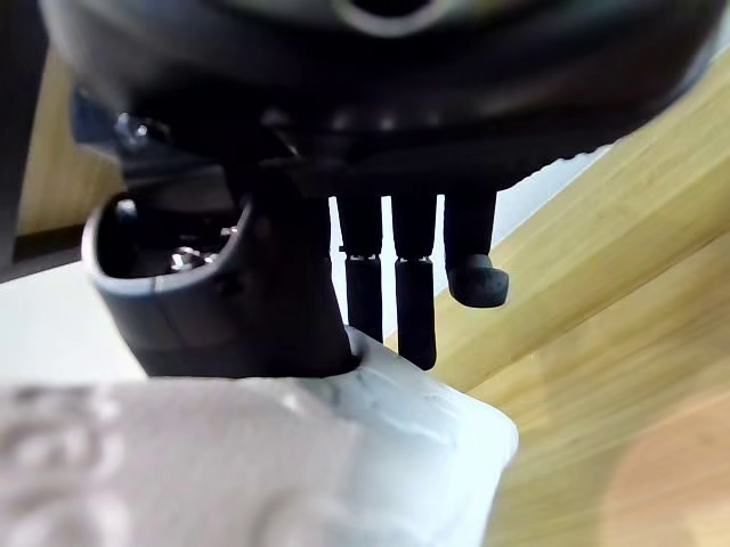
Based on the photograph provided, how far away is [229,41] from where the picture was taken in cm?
4.2

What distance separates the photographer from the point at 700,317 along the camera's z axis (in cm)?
14.8

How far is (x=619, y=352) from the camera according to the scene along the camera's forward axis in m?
0.168

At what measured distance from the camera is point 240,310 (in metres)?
0.061

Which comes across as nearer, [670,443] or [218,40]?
[218,40]

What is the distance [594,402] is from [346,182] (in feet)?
0.590

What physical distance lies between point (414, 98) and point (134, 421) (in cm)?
6.4

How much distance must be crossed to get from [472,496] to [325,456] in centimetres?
4.4

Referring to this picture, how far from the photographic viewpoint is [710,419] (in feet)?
0.427

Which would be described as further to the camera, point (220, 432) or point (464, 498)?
point (464, 498)

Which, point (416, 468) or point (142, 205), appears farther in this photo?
point (416, 468)

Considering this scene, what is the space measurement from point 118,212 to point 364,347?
63mm

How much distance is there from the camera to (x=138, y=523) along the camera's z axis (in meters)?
0.044

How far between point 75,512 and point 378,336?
0.350ft

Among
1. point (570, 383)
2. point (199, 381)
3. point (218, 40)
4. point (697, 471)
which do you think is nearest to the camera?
point (218, 40)

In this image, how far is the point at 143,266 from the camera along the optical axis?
2.39 inches

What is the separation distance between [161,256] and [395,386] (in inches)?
2.42

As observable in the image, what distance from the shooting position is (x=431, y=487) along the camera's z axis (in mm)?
80

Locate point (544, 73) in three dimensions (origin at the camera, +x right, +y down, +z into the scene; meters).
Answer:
(0.024, -0.028, 0.047)

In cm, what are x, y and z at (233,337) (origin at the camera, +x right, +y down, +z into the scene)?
(-2.6, 1.1, 6.5)

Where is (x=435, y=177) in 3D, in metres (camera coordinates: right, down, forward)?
(0.012, -0.019, 0.066)

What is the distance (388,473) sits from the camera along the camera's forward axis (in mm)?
73

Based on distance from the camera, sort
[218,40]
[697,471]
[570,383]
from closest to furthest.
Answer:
[218,40] → [697,471] → [570,383]
